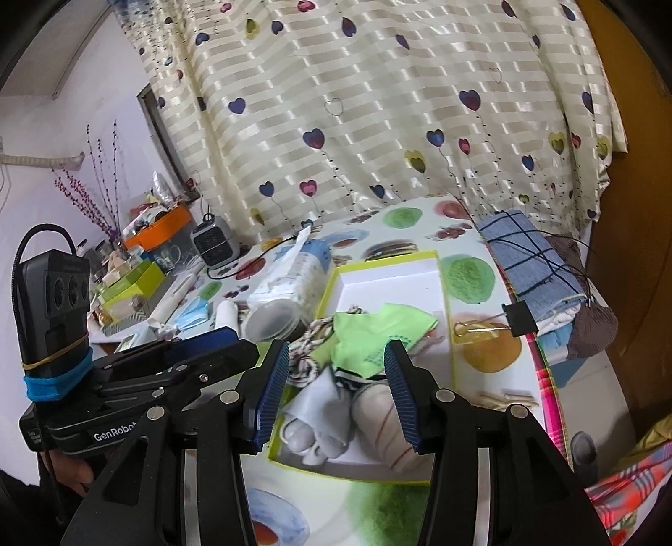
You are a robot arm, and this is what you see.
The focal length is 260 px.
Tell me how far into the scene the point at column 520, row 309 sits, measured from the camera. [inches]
9.3 in
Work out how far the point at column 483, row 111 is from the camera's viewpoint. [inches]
19.3 in
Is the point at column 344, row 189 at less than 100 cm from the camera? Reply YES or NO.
YES
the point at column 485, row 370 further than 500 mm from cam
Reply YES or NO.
NO
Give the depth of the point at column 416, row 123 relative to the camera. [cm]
54.0 cm
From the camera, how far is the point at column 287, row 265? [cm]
32.6 cm
